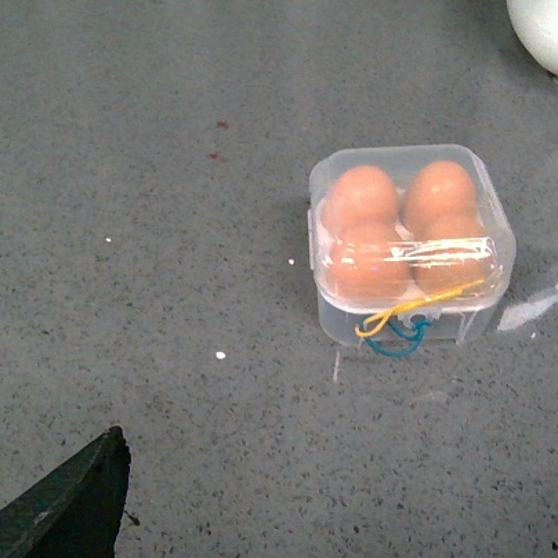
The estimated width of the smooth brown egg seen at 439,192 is 0.039 m.
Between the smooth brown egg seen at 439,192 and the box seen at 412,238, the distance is 0.034 m.
